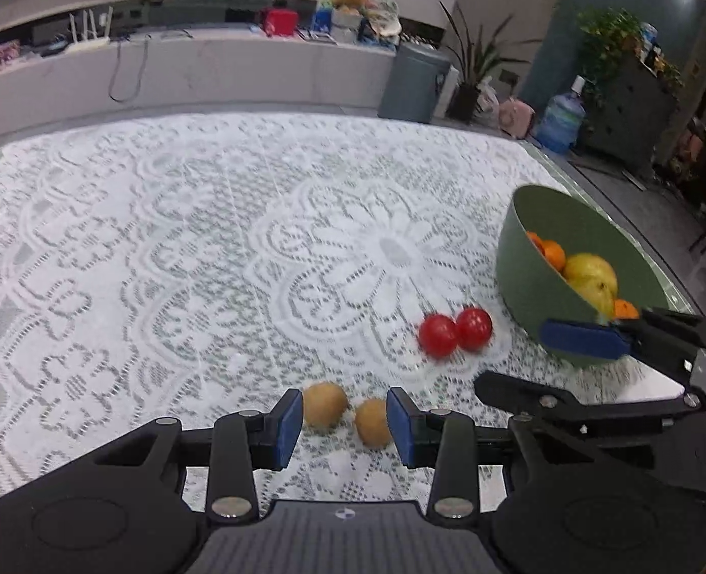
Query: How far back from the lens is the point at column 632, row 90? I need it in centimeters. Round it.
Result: Roughly 206 centimeters.
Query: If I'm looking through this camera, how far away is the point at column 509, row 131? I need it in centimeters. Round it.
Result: Roughly 213 centimeters.
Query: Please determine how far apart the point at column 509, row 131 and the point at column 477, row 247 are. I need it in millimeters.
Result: Roughly 2164 millimeters.
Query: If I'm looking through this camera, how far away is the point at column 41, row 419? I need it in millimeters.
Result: Roughly 165 millimeters.
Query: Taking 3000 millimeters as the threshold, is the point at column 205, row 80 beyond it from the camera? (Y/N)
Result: N.
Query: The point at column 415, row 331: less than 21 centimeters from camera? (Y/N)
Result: N.
